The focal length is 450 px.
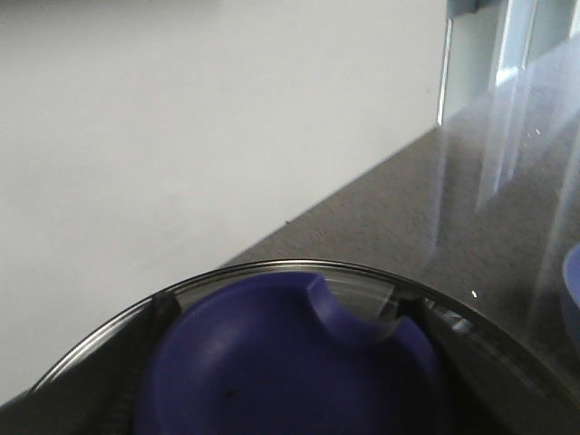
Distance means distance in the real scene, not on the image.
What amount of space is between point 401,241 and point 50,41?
0.365 m

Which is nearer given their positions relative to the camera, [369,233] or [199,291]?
[199,291]

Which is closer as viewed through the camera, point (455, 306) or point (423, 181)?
point (455, 306)

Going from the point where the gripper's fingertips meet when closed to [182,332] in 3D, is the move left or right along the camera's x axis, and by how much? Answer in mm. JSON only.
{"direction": "left", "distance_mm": 22}

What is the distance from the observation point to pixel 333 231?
19.57 inches

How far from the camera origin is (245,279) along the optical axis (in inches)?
4.00

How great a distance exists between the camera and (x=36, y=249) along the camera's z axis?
0.306 m

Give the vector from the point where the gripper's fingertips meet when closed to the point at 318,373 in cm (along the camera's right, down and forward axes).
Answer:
(0.6, 0.3, -2.3)

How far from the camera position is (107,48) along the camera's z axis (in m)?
0.290

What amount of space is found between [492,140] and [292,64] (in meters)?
0.410

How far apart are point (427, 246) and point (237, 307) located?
0.406m

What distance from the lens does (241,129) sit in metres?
0.404

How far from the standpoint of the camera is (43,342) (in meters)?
0.339

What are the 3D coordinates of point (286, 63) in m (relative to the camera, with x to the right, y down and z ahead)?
(-0.003, -0.126, 0.416)

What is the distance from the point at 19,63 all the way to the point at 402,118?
479mm

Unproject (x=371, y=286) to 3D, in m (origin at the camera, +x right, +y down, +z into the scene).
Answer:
(0.032, 0.034, 0.176)

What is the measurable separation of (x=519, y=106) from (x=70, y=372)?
0.872 m

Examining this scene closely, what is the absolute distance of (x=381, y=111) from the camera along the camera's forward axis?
57.2cm

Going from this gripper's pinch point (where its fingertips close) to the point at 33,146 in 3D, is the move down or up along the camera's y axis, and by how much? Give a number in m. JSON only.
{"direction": "up", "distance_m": 0.066}

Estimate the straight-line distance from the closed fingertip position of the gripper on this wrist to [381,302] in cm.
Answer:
6.4

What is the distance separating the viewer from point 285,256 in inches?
18.20

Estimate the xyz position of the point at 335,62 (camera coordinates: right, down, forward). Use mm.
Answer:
(47, -143, 468)

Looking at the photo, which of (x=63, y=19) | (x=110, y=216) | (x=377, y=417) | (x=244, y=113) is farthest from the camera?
(x=244, y=113)

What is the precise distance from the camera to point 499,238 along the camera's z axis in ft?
1.572

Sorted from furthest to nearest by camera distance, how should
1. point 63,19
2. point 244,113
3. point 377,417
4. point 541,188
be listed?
point 541,188, point 244,113, point 63,19, point 377,417

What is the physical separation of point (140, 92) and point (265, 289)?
0.259 m

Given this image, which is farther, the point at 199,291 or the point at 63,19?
the point at 63,19
